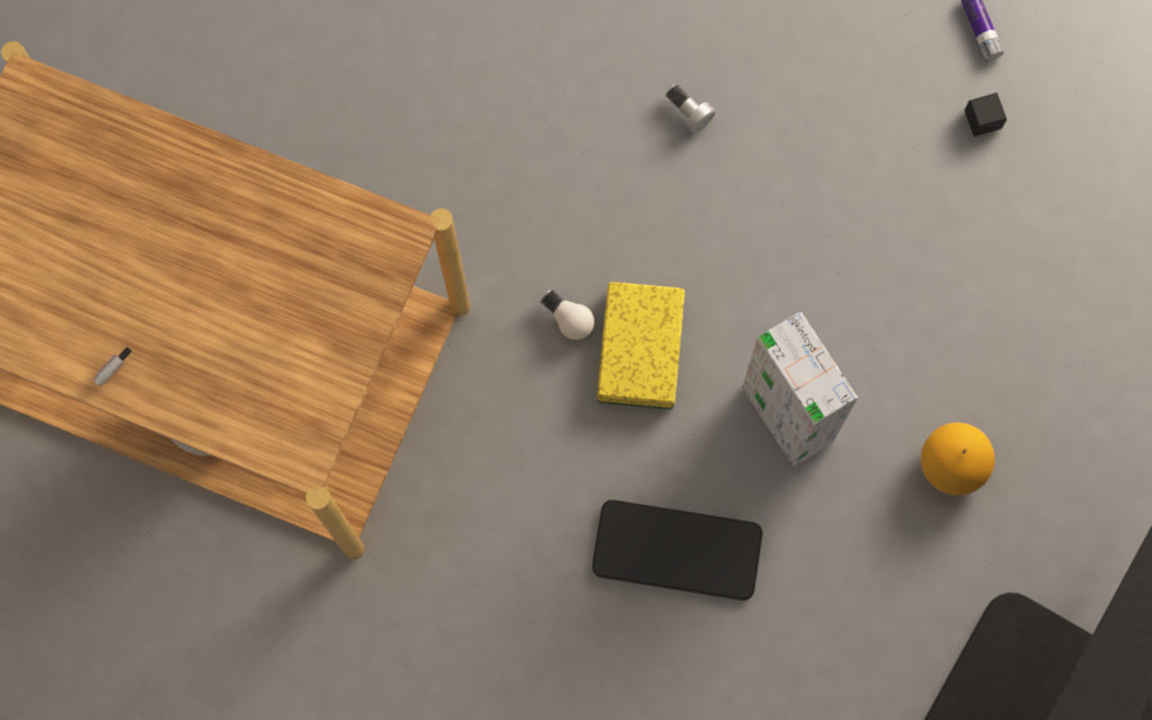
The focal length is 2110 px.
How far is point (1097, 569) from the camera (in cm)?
186.6
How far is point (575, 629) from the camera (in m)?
1.856
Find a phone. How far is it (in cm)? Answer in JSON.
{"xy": [677, 550], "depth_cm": 186.4}
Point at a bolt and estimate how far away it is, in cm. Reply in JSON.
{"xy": [691, 109], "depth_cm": 194.7}
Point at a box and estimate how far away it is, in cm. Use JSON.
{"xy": [797, 389], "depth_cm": 171.9}
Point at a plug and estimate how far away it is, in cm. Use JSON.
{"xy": [111, 367], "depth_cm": 163.4}
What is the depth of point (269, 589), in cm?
186.6
